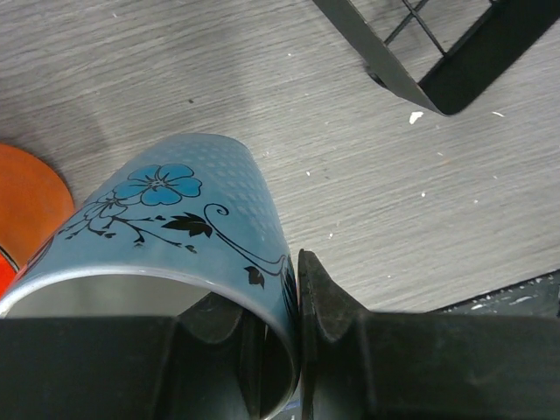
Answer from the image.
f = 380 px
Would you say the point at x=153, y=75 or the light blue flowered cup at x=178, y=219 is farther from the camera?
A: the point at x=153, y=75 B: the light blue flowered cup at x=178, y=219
A
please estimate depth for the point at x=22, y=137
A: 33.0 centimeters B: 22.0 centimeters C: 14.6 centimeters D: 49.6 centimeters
B
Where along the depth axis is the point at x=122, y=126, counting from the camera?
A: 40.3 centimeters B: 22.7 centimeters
B
